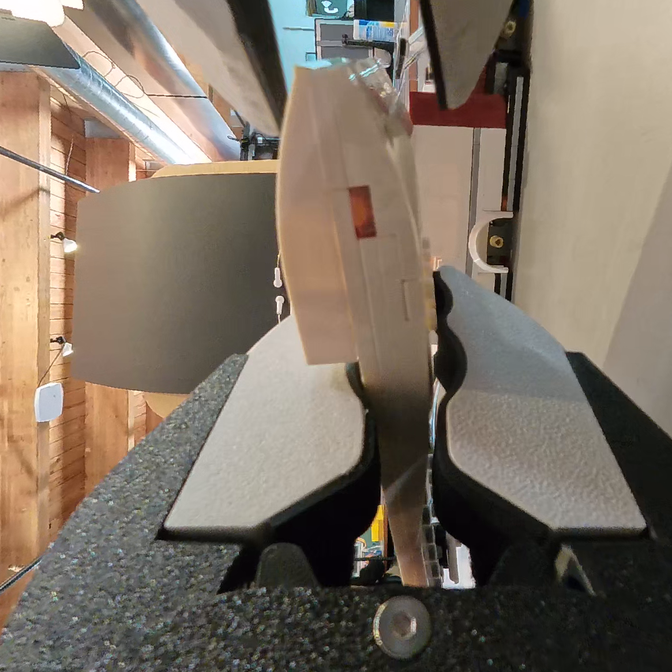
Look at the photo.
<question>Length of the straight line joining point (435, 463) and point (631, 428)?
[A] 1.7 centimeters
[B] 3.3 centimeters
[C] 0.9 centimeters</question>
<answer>[B] 3.3 centimeters</answer>
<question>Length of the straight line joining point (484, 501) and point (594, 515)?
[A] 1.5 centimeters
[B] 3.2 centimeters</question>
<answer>[A] 1.5 centimeters</answer>
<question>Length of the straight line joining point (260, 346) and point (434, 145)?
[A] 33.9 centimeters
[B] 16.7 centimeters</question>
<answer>[B] 16.7 centimeters</answer>
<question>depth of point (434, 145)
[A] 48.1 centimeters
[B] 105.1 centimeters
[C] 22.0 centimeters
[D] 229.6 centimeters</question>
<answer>[C] 22.0 centimeters</answer>
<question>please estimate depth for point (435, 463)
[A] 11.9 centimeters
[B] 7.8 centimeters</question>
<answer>[B] 7.8 centimeters</answer>
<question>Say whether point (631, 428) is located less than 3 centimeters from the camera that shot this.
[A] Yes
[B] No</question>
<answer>[B] No</answer>
